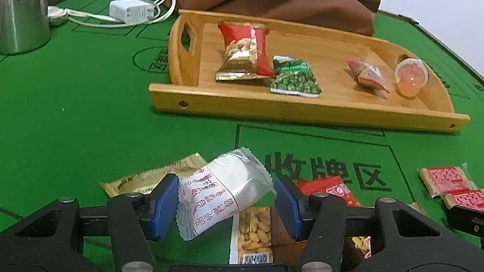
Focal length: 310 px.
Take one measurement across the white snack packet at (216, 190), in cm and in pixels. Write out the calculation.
Actual size ≈ 3.1 cm
Endpoints: (203, 166), (231, 216)
Size in the image = √((231 − 203)² + (216 − 166)²) = 57 px
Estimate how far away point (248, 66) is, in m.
0.313
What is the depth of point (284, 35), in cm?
46.9
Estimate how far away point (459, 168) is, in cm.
24.6
